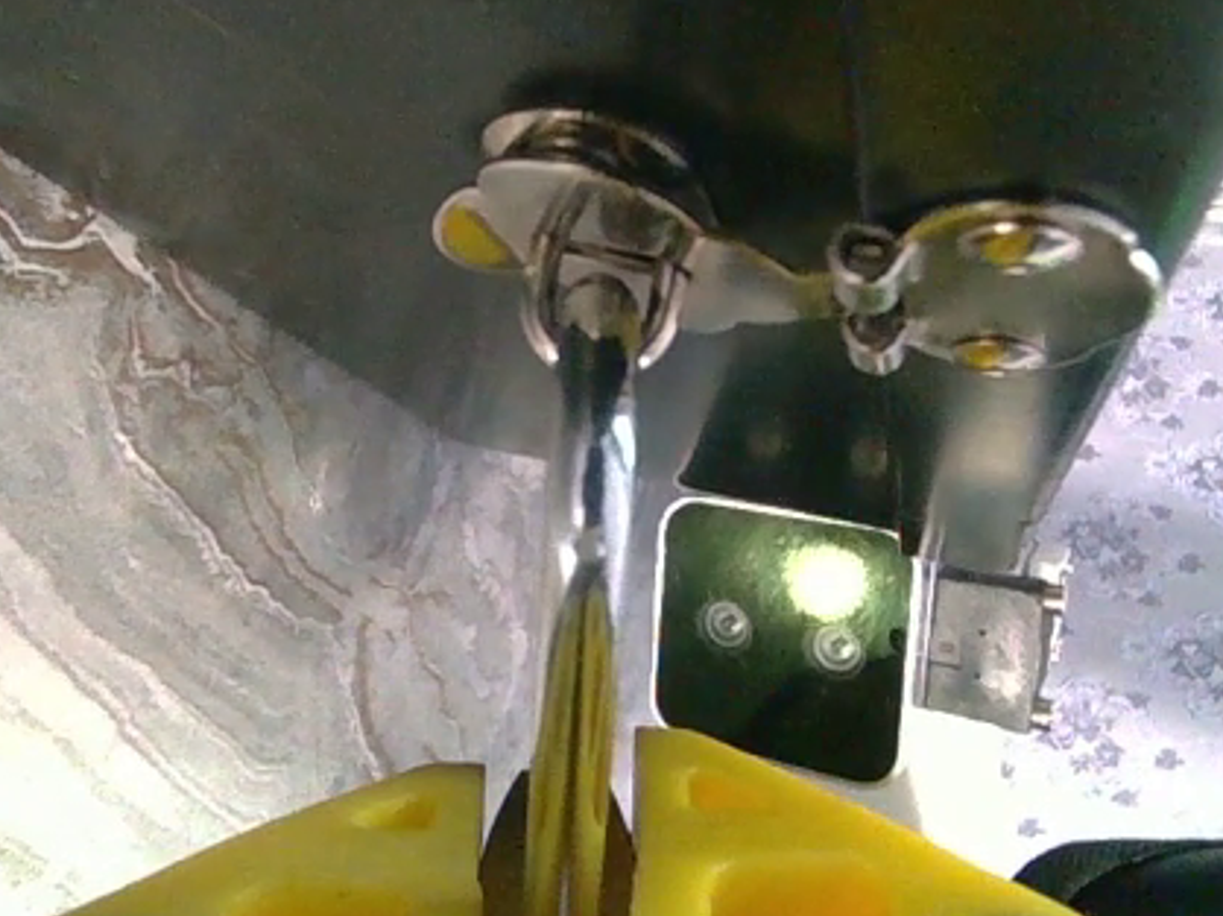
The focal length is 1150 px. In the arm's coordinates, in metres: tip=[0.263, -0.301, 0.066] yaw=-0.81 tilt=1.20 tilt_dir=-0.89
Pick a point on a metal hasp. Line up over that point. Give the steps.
Metal hasp: at (586, 226)
Going straight down, the gripper lands at: (49, 655)
Offset right in the picture: about 0.009 m
Offset up in the picture: about 0.048 m
Picture right, in the arm's axes = (cos(yaw), sin(yaw)) = (cos(-0.81), sin(-0.81)) = (0.689, -0.724)
Picture up, in the arm's axes = (-sin(yaw), cos(yaw)) = (0.724, 0.689)
Move = offset right * picture right + offset up * picture up = 0.009 * (0.689, -0.724) + 0.048 * (0.724, 0.689) = (0.041, 0.027) m
New position = tip + move = (0.263, -0.301) + (0.041, 0.027) = (0.304, -0.274) m
Length of the move = sqrt(0.041^2 + 0.027^2) = 0.049 m
Lined up before the move (within 0.02 m)? 0.049 >= 0.02, so no
